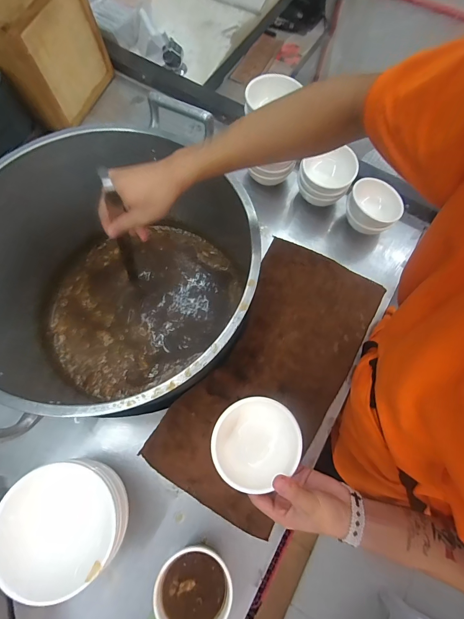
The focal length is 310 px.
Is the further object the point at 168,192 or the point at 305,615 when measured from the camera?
the point at 305,615

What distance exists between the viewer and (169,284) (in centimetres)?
76.3

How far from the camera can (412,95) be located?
266 mm

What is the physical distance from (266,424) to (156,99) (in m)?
0.535

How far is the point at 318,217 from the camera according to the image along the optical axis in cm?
66.0

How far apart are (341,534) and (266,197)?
593 millimetres

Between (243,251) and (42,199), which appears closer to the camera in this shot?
(42,199)

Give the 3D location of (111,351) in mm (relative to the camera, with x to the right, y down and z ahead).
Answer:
(-274, 95, 727)

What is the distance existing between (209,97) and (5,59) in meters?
0.369

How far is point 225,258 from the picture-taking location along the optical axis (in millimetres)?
785

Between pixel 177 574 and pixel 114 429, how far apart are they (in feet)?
0.725

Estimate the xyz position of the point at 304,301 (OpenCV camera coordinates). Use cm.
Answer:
(13.2, -1.4, 56.2)

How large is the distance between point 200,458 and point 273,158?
1.453ft

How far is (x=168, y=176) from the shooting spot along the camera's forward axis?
1.287ft

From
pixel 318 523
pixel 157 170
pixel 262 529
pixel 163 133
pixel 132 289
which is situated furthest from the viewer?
pixel 132 289

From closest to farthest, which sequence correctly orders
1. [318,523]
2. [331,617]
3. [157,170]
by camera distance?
[318,523] → [157,170] → [331,617]

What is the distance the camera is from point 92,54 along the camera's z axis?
2.283 ft

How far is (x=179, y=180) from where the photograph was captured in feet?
1.286

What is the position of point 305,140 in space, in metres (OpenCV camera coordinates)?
(0.089, -0.201, 0.372)

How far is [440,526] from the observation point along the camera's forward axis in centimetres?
34.9

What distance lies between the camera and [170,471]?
489 mm

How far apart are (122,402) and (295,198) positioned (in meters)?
0.514
